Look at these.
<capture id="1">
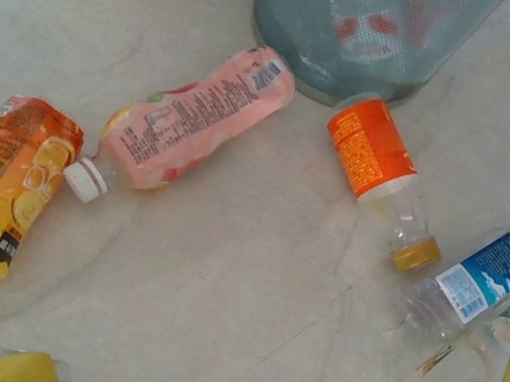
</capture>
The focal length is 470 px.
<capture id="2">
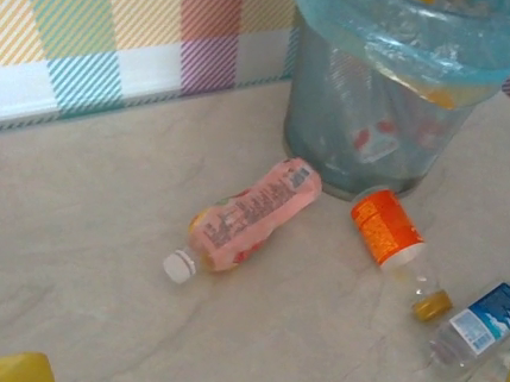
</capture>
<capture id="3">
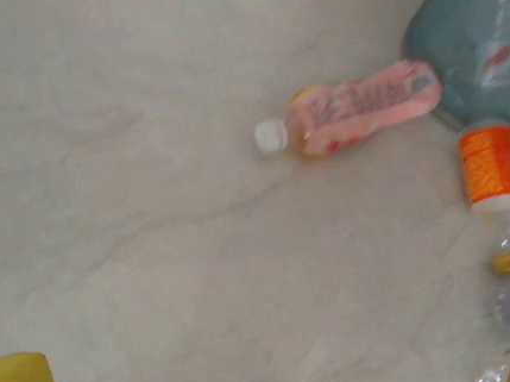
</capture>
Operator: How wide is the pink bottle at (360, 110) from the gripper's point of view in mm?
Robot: 58mm
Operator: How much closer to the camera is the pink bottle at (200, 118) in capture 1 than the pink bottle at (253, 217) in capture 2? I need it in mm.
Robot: 131mm
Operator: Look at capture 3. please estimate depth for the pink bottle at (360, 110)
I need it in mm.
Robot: 455mm
